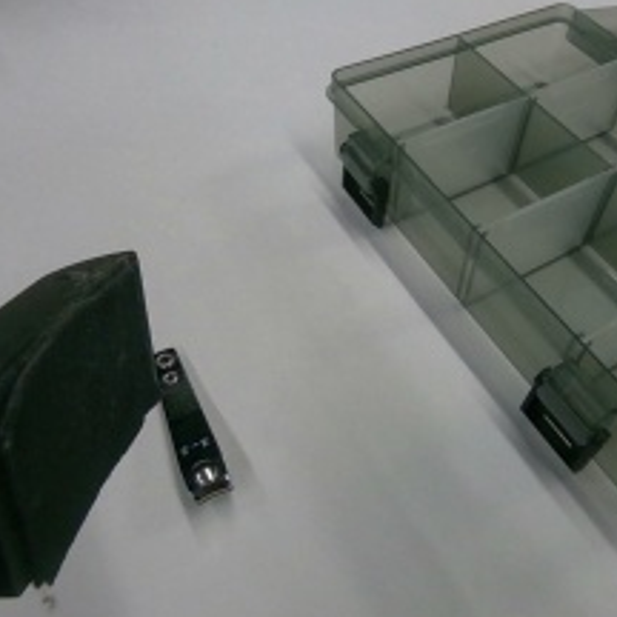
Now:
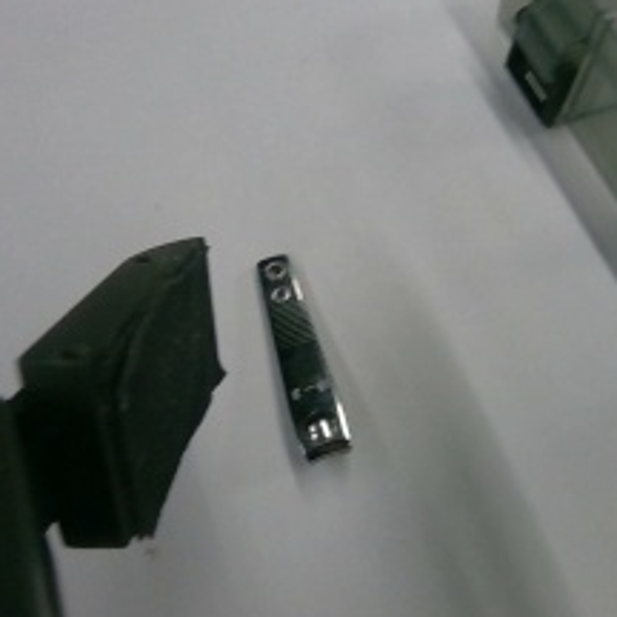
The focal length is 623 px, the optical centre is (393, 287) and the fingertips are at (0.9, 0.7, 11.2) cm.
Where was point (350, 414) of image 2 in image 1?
[231, 461]
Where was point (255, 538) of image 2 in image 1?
[155, 575]
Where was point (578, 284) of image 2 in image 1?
[413, 343]
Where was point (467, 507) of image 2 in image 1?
[334, 524]
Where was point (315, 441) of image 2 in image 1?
[201, 485]
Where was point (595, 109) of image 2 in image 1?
[414, 210]
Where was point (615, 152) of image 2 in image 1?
[430, 239]
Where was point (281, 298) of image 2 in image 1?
[170, 381]
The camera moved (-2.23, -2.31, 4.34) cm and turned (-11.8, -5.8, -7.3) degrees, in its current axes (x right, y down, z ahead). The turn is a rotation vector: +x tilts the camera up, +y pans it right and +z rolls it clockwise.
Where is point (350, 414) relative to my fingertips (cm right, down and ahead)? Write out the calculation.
Same point in image 1: (231, 461)
Lens distortion: small
With the camera's turn undone = (231, 461) rotated by (11.8, 5.8, 7.3) degrees = (289, 310)
Parallax in y = 310 − 414 = -104 px
Pixels from centre = 310 − 287 = 23 px
Depth = (focal length × move down − pixels from centre × move ahead) / parallax = (623 × (-2.31) − 23 × 4.34) / (-104) = (-1439.13 − 99.82) / (-104) = -1538.95 / (-104) = 14.8 cm
Right of the camera = (x − centre x) × depth / focal length = (350 − 393) × 14.8 / 623 = -1.0 cm
Down from the camera = (y − centre y) × depth / focal length = (414 − 287) × 14.8 / 623 = 3.0 cm
Offset = (right, down, depth) − fingertips = (-1.0, 3.0, 14.8) − (0.9, 0.7, 11.2) = (-1.9, 2.3, 3.6) cm
Would the fingertips close on that exact spot? no
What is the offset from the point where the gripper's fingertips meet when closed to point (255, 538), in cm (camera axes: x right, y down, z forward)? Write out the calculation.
Same point in image 1: (155, 575)
Lens distortion: small
With the camera's turn undone = (155, 575) rotated by (11.8, 5.8, 7.3) degrees = (214, 400)
Parallax in y = 400 − 538 = -138 px
Pixels from centre = 400 − 287 = 113 px
Depth = (focal length × move down − pixels from centre × move ahead) / parallax = (623 × (-2.31) − 113 × 4.34) / (-138) = (-1439.13 − 490.42) / (-138) = -1929.55 / (-138) = 14.0 cm
Right of the camera = (x − centre x) × depth / focal length = (255 − 393) × 14.0 / 623 = -3.1 cm
Down from the camera = (y − centre y) × depth / focal length = (538 − 287) × 14.0 / 623 = 5.6 cm
Offset = (right, down, depth) − fingertips = (-3.1, 5.6, 14.0) − (0.9, 0.7, 11.2) = (-4.0, 4.9, 2.8) cm
Would the fingertips close on that exact spot? no
